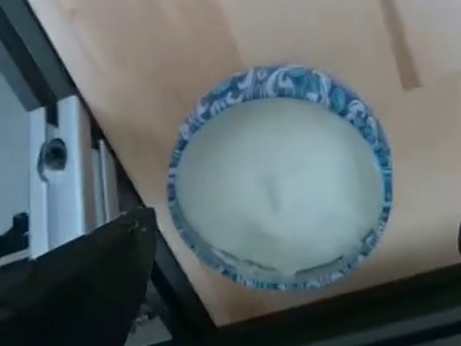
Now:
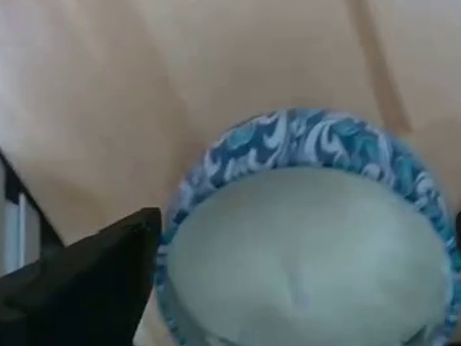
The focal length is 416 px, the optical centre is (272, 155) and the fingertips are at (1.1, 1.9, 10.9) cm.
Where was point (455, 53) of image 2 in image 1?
[456, 24]
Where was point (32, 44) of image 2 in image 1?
[122, 13]
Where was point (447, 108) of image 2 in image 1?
[449, 68]
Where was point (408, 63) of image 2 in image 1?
[421, 32]
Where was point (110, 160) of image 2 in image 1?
[176, 111]
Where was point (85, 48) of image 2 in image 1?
[164, 16]
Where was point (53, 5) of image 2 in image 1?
out of view
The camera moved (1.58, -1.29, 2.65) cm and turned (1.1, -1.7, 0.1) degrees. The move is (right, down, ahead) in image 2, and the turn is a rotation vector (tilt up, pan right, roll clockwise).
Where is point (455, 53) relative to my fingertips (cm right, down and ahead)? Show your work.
Same point in image 1: (456, 24)
Lens distortion: small
With the camera's turn undone = (456, 24) rotated by (-1.1, 1.7, -0.1) degrees = (470, 31)
Disparity in y = 31 - 53 = -22 px
Pixels from centre = 31 - 155 = -124 px
Depth = (focal length * move down - pixels from centre * move ahead) / disparity = (416 * (-1.29) - (-124) * 2.65) / (-22) = (-536.64 - (-328.6)) / (-22) = -208.04 / (-22) = 9.5 cm
Right of the camera = (x - centre x) * depth / focal length = (455 - 272) * 9.5 / 416 = 4.2 cm
Down from the camera = (y - centre y) * depth / focal length = (53 - 155) * 9.5 / 416 = -2.3 cm
Offset = (right, down, depth) - fingertips = (4.2, -2.3, 9.5) - (1.1, 1.9, 10.9) = (3.1, -4.2, -1.4) cm
Between the fingers? no
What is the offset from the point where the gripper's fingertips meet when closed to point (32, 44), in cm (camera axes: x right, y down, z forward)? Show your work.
Same point in image 1: (122, 13)
Lens distortion: small
With the camera's turn undone = (122, 13) rotated by (-1.1, 1.7, -0.1) degrees = (136, 23)
Disparity in x = 136 - 32 = 104 px
Pixels from centre = 136 - 272 = -136 px
Depth = (focal length * move right - pixels from centre * move ahead) / disparity = (416 * 1.58 - (-136) * 2.65) / 104 = (657.28 - (-360.4)) / 104 = 1017.68 / 104 = 9.8 cm
Right of the camera = (x - centre x) * depth / focal length = (32 - 272) * 9.8 / 416 = -5.7 cm
Down from the camera = (y - centre y) * depth / focal length = (44 - 155) * 9.8 / 416 = -2.6 cm
Offset = (right, down, depth) - fingertips = (-5.7, -2.6, 9.8) - (1.1, 1.9, 10.9) = (-6.8, -4.5, -1.1) cm
Between the fingers? no
